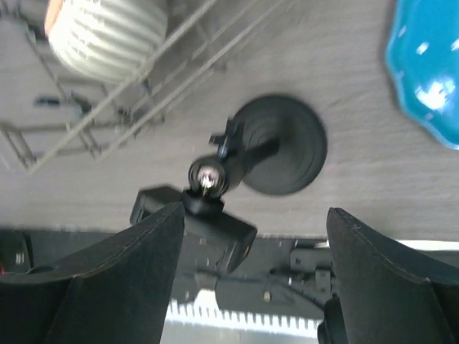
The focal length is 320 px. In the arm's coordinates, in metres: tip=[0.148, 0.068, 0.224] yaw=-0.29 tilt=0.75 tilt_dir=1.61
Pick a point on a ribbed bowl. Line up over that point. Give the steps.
Ribbed bowl: at (105, 24)
Going straight down, the gripper lands at: (311, 159)
Offset right in the picture ≈ -0.143 m
Offset up in the picture ≈ 0.112 m
Picture right, in the arm's axes = (cos(yaw), sin(yaw)) = (cos(-0.29), sin(-0.29)) = (0.958, -0.286)
Picture up, in the arm's axes = (-sin(yaw), cos(yaw)) = (0.286, 0.958)
Move = offset right * picture right + offset up * picture up = -0.143 * (0.958, -0.286) + 0.112 * (0.286, 0.958) = (-0.105, 0.148) m
Goal = tip + move = (0.148, 0.068) + (-0.105, 0.148) = (0.043, 0.216) m
Length of the move = sqrt((-0.105)^2 + 0.148^2) = 0.181 m
Already lined up (within 0.02 m)? 0.181 >= 0.02, so no
